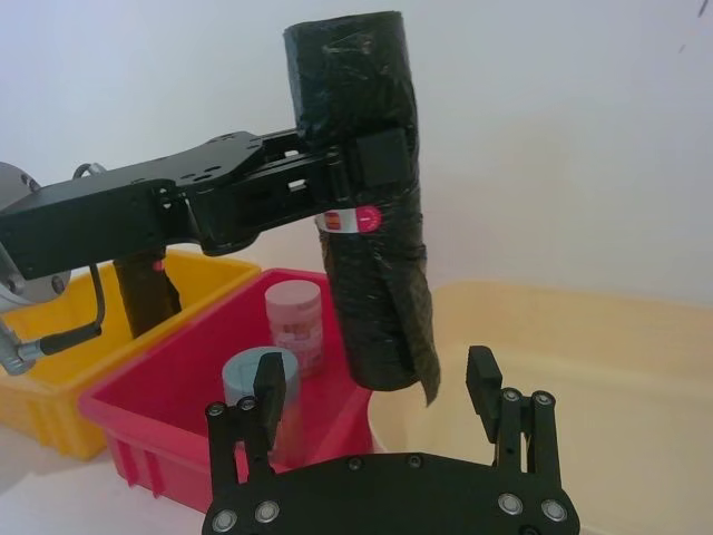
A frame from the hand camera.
Measured from the camera, point <305, 206> is 15 centimeters away.
The camera sees point <578, 58> at a depth of 35 centimeters.
The scene depth at point <164, 35> is 51 centimeters.
The depth of point <101, 434> is 33 centimeters.
distance from point <578, 58> to point <666, 69> is roughly 6 centimeters
